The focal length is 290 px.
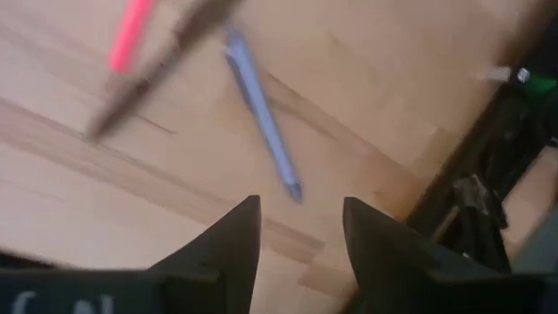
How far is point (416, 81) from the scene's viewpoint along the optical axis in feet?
0.765

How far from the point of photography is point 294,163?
0.224 m

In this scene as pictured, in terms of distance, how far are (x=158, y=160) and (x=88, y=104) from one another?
2.06 inches

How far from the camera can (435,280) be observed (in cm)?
5.4

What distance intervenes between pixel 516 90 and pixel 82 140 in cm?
33.5

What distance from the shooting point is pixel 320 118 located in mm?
219

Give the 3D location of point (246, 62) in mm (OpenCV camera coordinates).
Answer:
(-21, -61, 187)

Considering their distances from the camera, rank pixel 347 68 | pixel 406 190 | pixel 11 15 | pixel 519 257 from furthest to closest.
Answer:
1. pixel 519 257
2. pixel 406 190
3. pixel 347 68
4. pixel 11 15

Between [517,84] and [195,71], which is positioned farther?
[517,84]

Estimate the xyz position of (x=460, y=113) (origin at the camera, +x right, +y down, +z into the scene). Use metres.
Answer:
(0.163, -0.039, 0.256)

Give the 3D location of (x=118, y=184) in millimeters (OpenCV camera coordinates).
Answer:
(-107, 18, 191)

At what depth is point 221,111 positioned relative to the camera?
0.643ft

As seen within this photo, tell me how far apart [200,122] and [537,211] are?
38.3 cm

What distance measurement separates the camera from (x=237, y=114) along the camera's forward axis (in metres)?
0.200

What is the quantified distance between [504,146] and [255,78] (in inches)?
9.07

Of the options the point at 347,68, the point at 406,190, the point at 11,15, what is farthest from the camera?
the point at 406,190

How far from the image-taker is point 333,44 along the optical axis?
0.204 m

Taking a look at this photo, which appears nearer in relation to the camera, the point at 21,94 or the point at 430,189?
the point at 21,94

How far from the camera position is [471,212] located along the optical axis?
256 mm

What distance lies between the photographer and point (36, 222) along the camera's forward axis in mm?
183

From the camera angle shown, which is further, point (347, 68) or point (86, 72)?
point (347, 68)

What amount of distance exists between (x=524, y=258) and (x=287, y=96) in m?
0.367

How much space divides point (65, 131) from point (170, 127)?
0.060 m
